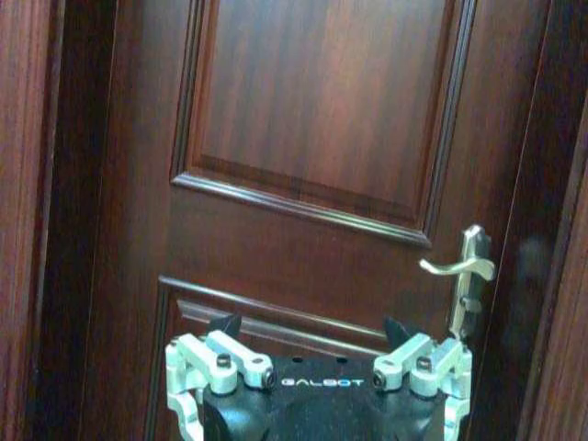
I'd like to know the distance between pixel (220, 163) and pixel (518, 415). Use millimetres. 525
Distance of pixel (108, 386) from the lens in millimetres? 530
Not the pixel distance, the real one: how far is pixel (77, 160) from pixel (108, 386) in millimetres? 301
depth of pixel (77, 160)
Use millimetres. 444
